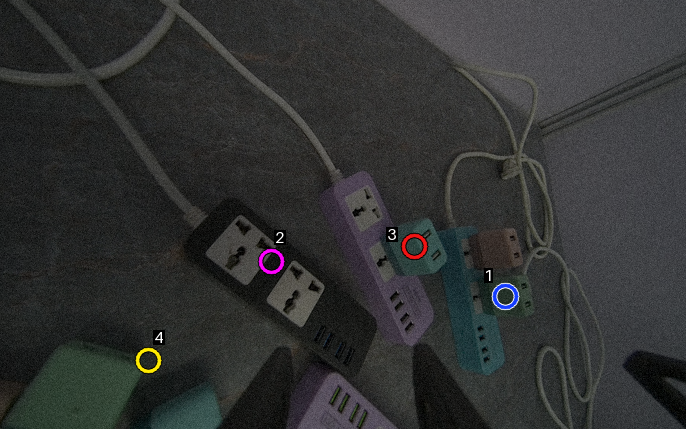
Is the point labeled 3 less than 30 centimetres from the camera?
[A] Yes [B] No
[A]
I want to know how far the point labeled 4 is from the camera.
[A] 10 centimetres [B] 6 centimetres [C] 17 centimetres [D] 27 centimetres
[C]
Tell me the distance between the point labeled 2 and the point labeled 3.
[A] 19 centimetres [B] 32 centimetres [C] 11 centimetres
[C]
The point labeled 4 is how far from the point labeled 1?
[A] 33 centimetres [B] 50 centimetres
[A]
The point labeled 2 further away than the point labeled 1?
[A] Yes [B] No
[B]
